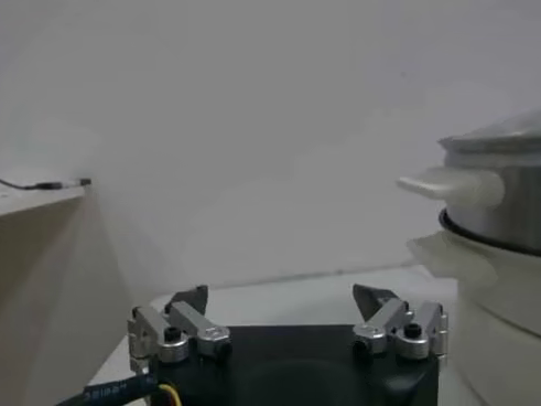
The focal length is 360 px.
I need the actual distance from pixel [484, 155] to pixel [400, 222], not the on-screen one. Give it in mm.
396 millimeters

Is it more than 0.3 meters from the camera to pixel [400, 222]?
Yes

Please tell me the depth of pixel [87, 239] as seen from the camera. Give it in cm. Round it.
63 centimeters

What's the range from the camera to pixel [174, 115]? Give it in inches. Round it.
24 inches

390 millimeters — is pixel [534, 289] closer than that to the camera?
Yes

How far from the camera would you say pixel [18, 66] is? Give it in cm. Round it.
59 centimeters

